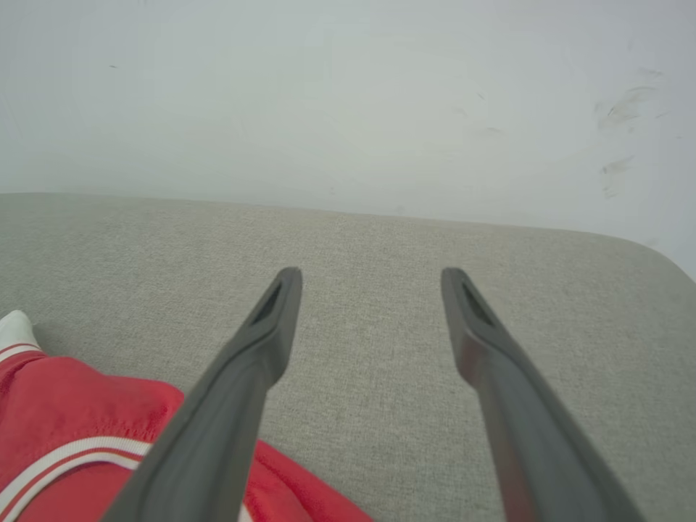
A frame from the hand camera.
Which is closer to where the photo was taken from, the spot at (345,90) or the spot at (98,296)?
the spot at (98,296)

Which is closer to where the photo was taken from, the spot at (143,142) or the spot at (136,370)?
the spot at (136,370)

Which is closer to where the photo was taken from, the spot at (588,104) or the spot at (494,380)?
the spot at (494,380)

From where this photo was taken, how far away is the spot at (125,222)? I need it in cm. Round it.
47 centimeters

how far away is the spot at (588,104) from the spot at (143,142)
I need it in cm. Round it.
78 centimeters

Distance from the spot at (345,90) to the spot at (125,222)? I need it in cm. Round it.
37 centimeters

